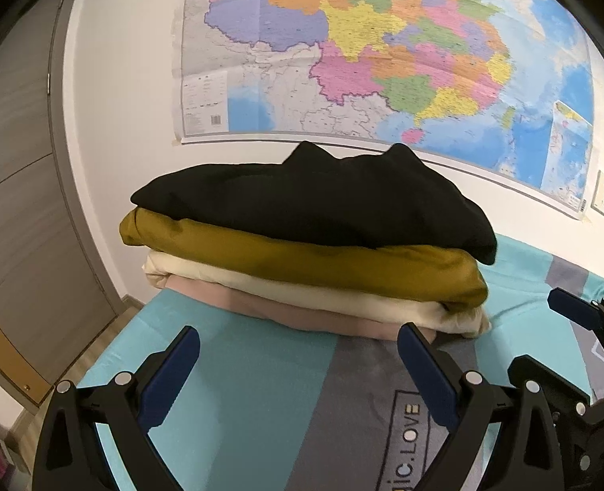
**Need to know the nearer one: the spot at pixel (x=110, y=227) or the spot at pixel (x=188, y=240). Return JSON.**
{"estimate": "spot at pixel (x=188, y=240)"}

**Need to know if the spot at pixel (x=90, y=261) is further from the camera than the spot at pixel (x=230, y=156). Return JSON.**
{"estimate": true}

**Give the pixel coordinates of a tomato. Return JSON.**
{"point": null}

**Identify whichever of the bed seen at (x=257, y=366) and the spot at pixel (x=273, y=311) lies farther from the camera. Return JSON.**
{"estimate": "spot at pixel (x=273, y=311)"}

